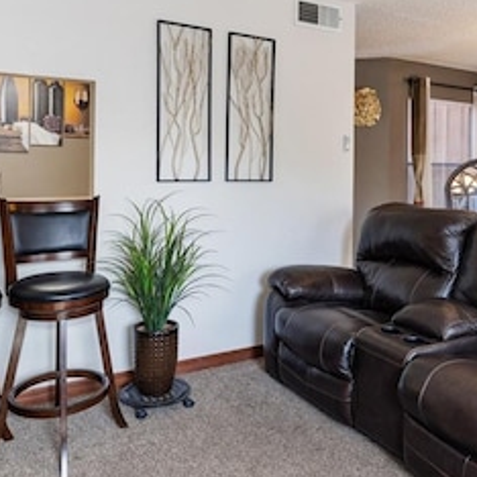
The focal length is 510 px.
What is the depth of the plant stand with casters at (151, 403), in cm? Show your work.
Opposite edges: (121, 403), (190, 386)
Real size ≈ 37.7 cm
Size in pixels = √((190 - 121)² + (403 - 386)²) = 71 px
Depth = focal length · real size / size in pixels = 510 · 37.7 / 71 = 270.8 cm
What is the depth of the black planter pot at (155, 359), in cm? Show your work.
Opposite edges: (167, 322), (163, 397)
Real size ≈ 39.7 cm
Size in pixels = √((167 - 163)² + (397 - 322)²) = 75 px
Depth = focal length · real size / size in pixels = 510 · 39.7 / 75 = 270.0 cm
